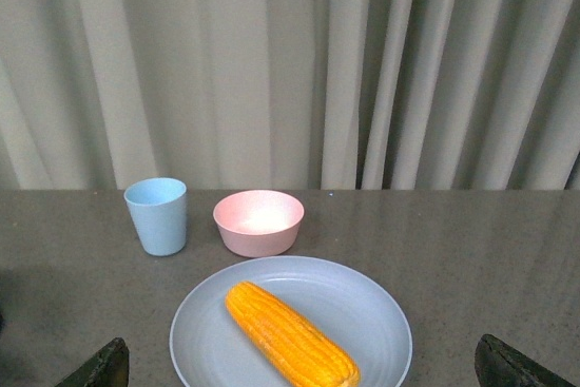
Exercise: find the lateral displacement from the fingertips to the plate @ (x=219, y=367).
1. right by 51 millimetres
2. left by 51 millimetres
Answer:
2
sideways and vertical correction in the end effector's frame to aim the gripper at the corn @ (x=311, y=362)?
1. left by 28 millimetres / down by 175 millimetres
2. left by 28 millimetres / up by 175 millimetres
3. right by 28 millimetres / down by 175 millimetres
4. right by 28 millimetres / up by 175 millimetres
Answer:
3
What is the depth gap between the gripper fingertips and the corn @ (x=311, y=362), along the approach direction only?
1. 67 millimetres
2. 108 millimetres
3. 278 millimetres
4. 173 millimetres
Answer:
4
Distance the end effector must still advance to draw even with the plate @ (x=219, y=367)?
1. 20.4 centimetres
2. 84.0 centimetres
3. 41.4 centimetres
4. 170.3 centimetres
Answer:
1
